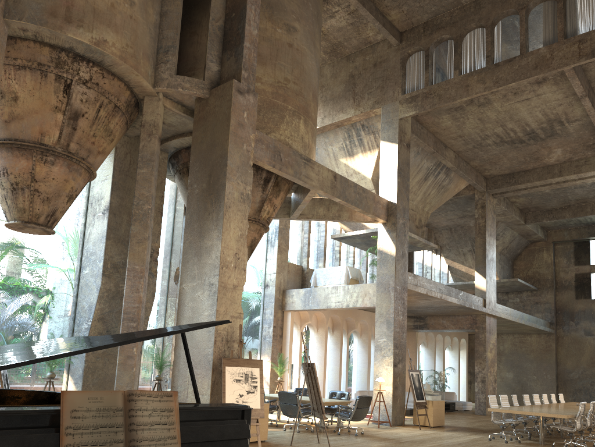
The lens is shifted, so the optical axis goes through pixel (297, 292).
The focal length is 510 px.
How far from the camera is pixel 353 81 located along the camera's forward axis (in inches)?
642

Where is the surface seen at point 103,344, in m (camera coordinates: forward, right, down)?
(1.73, -0.66, 0.17)

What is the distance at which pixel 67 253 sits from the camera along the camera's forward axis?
4543 cm

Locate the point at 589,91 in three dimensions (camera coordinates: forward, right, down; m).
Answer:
(13.61, 7.78, -5.35)

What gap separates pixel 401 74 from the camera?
15.2 meters

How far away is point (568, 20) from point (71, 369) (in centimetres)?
1433

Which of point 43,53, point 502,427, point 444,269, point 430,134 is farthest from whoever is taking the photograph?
point 444,269

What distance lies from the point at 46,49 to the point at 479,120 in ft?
41.1

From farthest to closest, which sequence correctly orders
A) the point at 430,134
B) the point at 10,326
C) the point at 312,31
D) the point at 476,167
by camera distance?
the point at 10,326
the point at 476,167
the point at 430,134
the point at 312,31

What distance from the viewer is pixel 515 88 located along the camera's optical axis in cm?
1411

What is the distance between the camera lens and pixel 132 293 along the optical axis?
9.08 metres

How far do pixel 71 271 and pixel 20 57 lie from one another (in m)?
38.2

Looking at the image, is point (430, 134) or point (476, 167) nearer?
point (430, 134)

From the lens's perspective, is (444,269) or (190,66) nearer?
(190,66)

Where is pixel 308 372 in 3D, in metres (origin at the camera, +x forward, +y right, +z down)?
(9.78, 0.21, 1.53)

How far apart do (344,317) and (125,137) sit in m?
11.0

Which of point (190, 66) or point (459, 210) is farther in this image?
point (459, 210)

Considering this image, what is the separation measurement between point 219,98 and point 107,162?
3.48 m

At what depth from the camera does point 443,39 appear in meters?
14.6

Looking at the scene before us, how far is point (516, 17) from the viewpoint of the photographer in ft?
57.3

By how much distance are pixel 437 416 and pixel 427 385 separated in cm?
3373

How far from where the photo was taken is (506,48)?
754 inches

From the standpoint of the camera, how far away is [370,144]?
1661 cm
